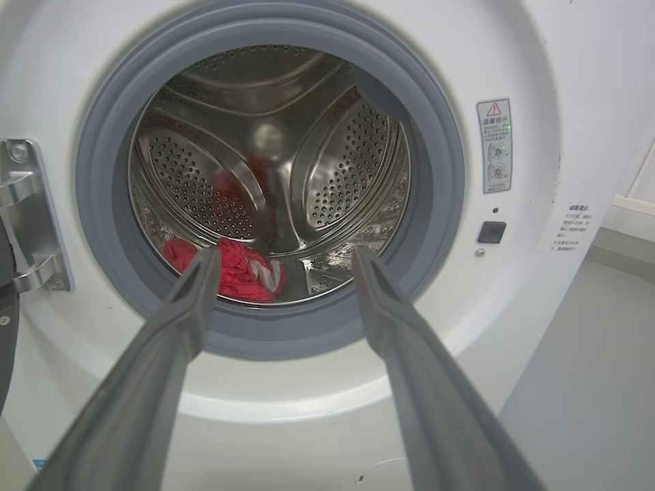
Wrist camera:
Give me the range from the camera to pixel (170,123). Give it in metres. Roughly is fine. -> Approx. 0.60 metres
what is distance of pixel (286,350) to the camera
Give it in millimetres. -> Approx. 381 millimetres
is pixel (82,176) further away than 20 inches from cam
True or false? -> False
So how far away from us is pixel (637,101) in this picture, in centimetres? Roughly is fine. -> Approx. 28 centimetres
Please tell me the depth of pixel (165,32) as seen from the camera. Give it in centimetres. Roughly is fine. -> Approx. 22 centimetres
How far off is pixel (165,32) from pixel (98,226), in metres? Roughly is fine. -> Approx. 0.17 metres
